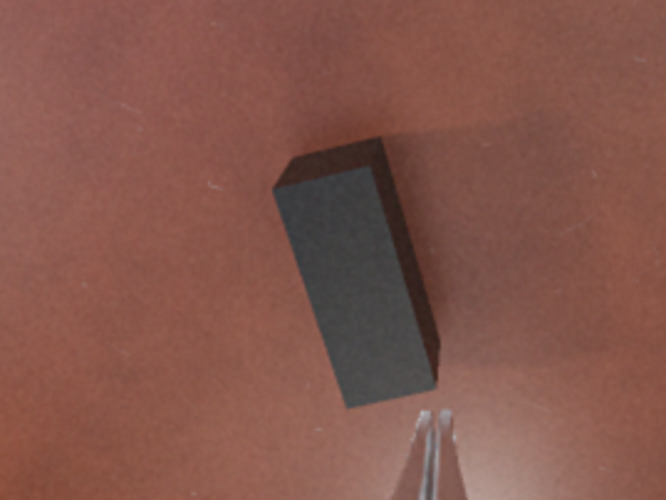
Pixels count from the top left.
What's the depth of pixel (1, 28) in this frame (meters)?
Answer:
Estimated at 0.392 meters.
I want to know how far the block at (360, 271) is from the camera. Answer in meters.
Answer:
About 0.362 meters from the camera.
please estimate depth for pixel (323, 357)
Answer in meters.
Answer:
Estimated at 0.423 meters.
